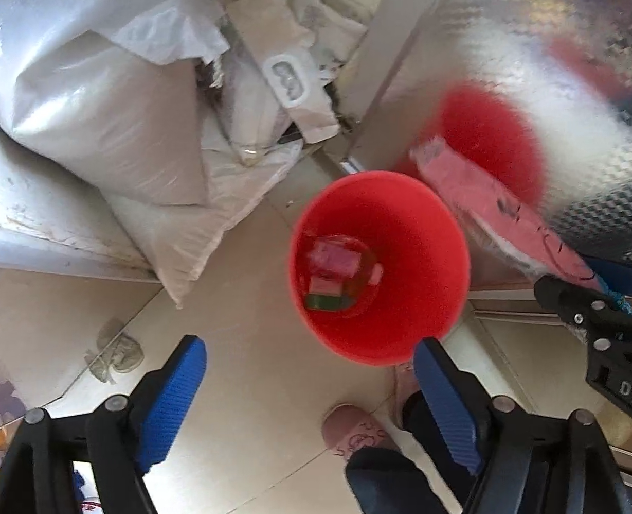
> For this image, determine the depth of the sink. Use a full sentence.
I can't tell, because I don't see any sink.
